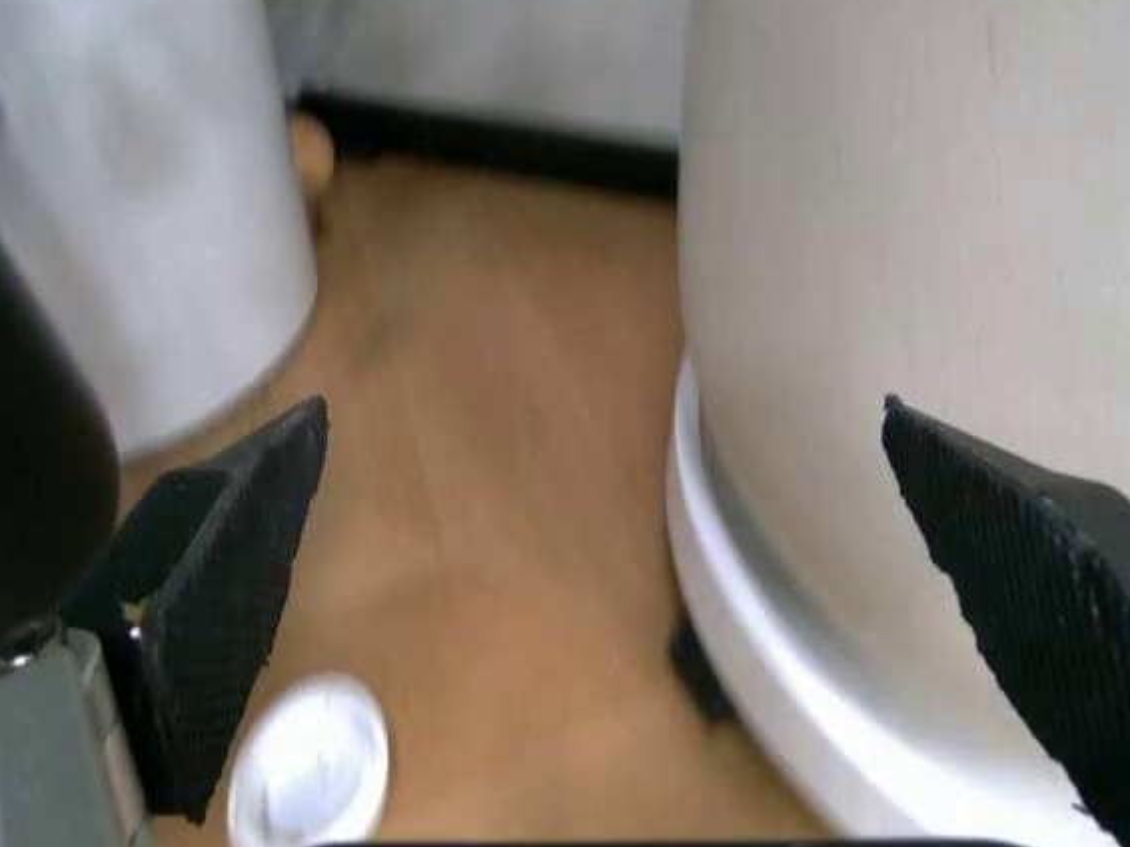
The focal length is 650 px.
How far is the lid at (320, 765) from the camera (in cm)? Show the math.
True size ≈ 9.4 cm
Edges: (228, 793), (389, 745)
Apparent size = √((389 - 228)² + (793 - 745)²) = 168 px
Distance from the camera = focal length · true size / apparent size = 650 · 9.4 / 168 = 36.4 cm
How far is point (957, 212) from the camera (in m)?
0.162
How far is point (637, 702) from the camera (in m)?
0.399
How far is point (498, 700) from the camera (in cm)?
40.6
